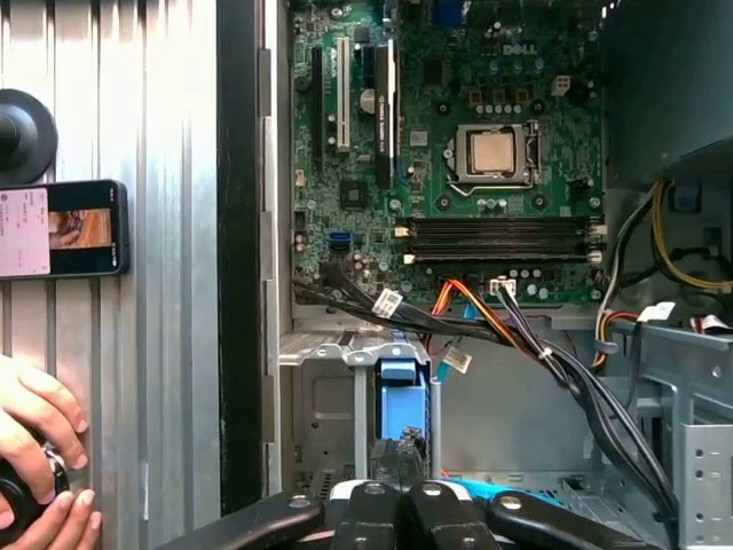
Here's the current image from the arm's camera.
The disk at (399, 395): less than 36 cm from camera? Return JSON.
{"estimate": true}
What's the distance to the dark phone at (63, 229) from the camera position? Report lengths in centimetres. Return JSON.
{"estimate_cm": 37.3}
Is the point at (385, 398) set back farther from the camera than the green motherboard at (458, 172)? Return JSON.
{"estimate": false}
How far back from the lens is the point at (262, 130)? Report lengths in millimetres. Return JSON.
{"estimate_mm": 209}
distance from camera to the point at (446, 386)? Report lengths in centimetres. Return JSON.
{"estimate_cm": 37.7}
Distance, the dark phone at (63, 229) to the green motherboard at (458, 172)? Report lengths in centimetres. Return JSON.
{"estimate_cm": 32.7}
